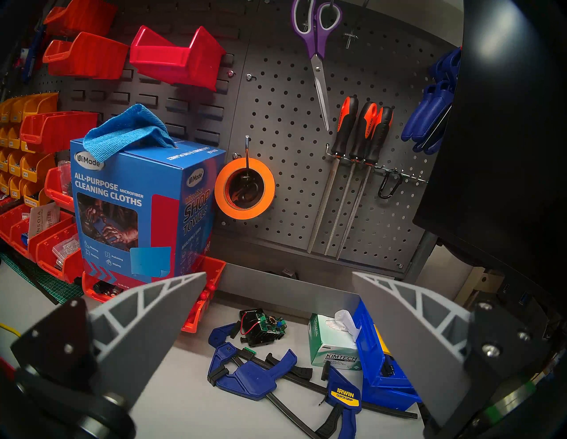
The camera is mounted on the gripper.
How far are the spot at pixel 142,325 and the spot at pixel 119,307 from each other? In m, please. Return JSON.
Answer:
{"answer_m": 0.012}
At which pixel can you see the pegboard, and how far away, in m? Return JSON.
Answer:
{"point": [291, 122], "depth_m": 0.410}
